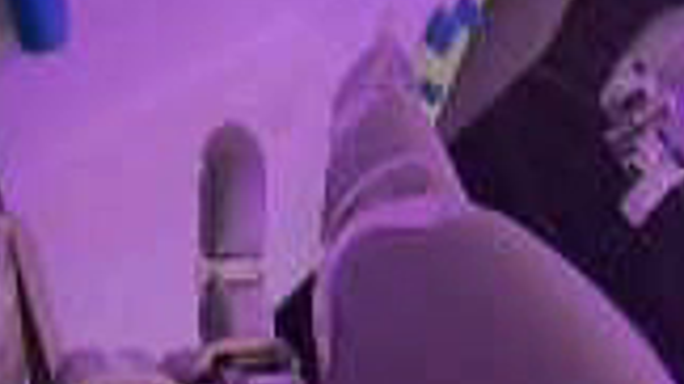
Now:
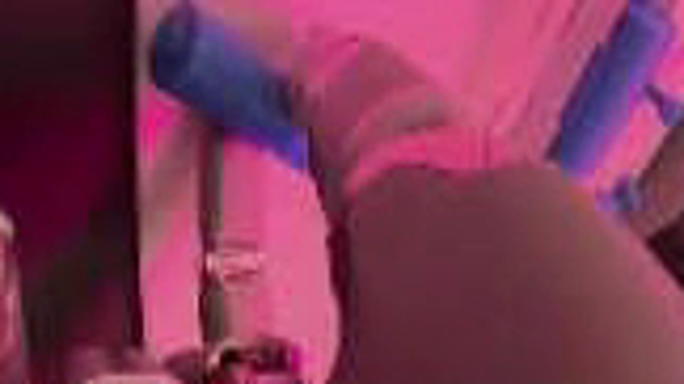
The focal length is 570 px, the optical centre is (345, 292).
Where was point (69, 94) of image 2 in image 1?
out of view
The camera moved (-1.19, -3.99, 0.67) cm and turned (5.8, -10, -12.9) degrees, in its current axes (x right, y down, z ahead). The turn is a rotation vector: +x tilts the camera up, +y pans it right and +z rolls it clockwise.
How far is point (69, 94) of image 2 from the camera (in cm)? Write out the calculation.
Match in image 1: out of view, so can't triangulate
Depth ≈ 10.5 cm
